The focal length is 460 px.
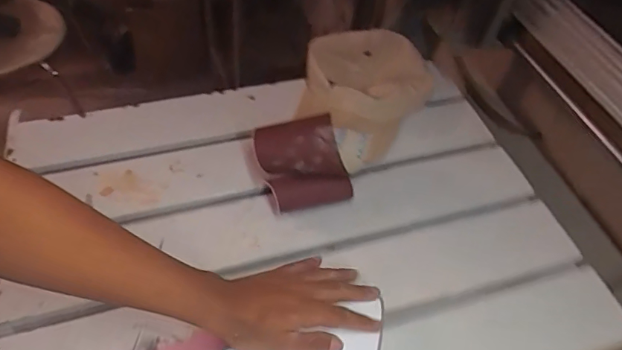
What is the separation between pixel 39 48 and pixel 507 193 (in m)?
1.349

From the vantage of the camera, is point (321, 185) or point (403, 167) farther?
point (403, 167)

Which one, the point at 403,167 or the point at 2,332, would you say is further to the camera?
the point at 403,167

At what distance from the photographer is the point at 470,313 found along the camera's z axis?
54.2 cm

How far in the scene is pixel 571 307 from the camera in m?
0.554

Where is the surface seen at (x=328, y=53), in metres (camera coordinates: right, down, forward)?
(0.029, -0.198, 0.747)

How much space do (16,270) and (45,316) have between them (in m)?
0.174

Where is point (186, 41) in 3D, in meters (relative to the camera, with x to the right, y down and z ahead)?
(-0.467, -0.501, 1.699)

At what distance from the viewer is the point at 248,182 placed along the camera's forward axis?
0.620 meters

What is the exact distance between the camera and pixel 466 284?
56.5 centimetres

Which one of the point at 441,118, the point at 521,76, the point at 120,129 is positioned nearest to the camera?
the point at 120,129

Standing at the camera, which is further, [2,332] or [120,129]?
[120,129]

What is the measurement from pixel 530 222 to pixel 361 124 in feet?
0.868

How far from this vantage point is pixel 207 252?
0.558 metres

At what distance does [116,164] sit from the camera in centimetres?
62.1

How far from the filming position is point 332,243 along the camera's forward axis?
0.579 m

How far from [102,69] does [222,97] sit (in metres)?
1.275

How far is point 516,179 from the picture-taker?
67.3 centimetres

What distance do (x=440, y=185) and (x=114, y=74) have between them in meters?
1.522

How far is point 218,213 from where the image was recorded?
1.930ft

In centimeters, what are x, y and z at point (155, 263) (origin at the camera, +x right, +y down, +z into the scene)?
(-13.8, 7.9, 40.8)

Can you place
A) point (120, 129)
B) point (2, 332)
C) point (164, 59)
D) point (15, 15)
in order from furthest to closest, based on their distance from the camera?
1. point (164, 59)
2. point (15, 15)
3. point (120, 129)
4. point (2, 332)

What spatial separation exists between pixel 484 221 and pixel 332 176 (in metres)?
0.227
